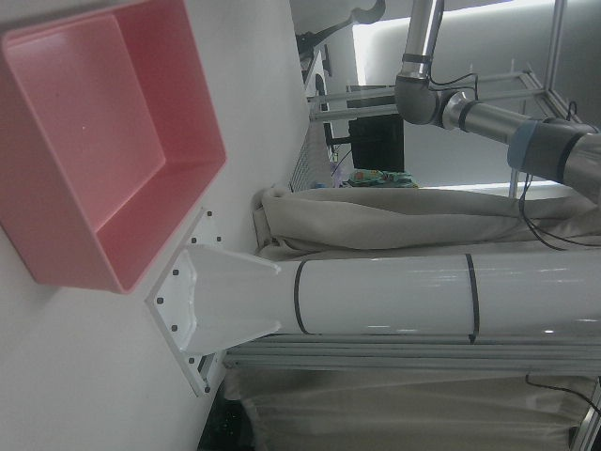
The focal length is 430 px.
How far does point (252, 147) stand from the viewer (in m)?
1.090

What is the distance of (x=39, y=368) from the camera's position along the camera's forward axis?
1.415ft

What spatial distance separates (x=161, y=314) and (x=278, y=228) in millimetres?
464

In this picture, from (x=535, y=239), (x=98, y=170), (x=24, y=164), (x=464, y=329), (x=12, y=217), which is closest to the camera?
(x=24, y=164)

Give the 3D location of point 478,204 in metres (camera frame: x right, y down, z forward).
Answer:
(0.425, -0.046, 1.047)

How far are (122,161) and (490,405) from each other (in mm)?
1328

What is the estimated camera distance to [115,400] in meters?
0.538

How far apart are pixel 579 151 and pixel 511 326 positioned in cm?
45.6

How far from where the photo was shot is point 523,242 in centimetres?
99.9

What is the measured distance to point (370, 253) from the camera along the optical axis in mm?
1026

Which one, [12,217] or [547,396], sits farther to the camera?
[547,396]

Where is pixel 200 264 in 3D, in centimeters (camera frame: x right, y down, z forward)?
(-16.8, 6.8, 71.3)

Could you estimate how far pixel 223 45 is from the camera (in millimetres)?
946

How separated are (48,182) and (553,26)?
1.641 m

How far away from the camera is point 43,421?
1.417 ft

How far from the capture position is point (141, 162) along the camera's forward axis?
24.30 inches

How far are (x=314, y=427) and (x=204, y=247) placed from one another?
1.093 metres

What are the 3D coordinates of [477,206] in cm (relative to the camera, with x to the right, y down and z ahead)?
(42.2, -4.2, 104.6)

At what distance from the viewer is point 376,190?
1097mm

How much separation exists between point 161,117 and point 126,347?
32.9cm

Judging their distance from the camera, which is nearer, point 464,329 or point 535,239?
point 464,329

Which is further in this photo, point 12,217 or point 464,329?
point 464,329

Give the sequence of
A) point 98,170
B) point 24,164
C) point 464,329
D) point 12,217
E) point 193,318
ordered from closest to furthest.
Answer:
point 24,164
point 12,217
point 98,170
point 464,329
point 193,318
